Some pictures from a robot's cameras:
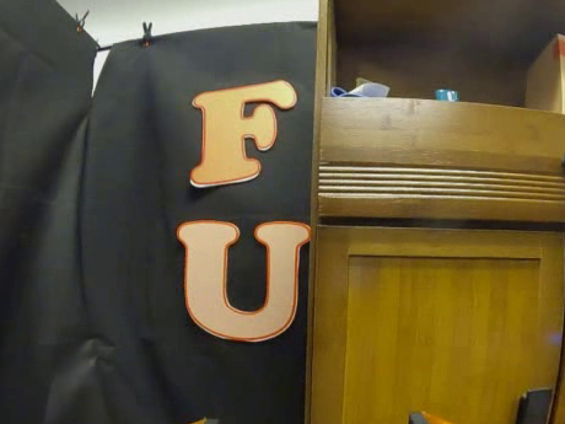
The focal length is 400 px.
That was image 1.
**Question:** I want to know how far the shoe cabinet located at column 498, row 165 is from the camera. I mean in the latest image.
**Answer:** approximately 37.6 cm

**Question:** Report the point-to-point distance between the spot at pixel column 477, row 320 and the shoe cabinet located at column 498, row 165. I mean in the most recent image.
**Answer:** approximately 18.9 cm

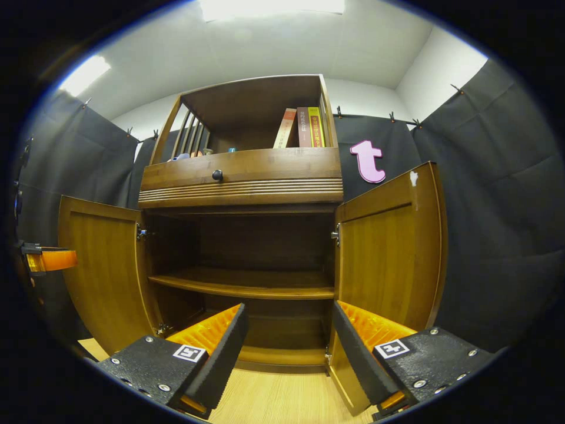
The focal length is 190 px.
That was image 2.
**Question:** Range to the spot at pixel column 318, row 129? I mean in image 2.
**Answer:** approximately 61.3 cm

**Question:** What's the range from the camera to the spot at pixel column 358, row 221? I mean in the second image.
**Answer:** approximately 30.2 cm

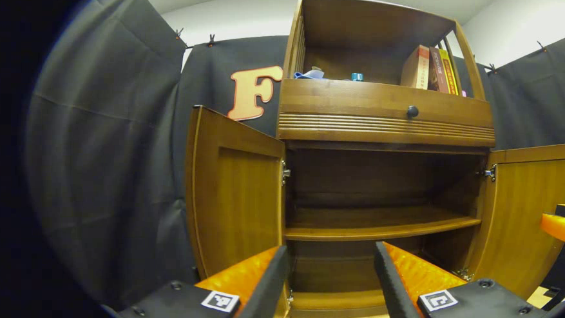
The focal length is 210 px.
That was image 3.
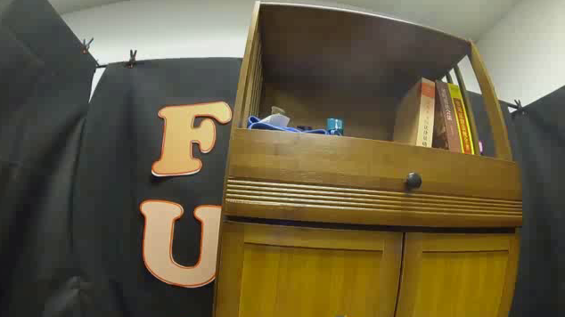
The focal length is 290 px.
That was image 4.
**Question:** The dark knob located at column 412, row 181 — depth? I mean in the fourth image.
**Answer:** approximately 41.5 cm

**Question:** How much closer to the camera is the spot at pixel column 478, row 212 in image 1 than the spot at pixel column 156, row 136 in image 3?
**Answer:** 38.0 cm

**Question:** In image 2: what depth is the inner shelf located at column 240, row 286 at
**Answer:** approximately 48.8 cm

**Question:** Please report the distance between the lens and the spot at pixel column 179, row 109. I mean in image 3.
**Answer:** approximately 88.8 cm

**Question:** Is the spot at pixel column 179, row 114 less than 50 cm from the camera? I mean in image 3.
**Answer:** no

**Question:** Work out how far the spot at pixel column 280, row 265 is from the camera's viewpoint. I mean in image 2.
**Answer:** approximately 78.9 cm

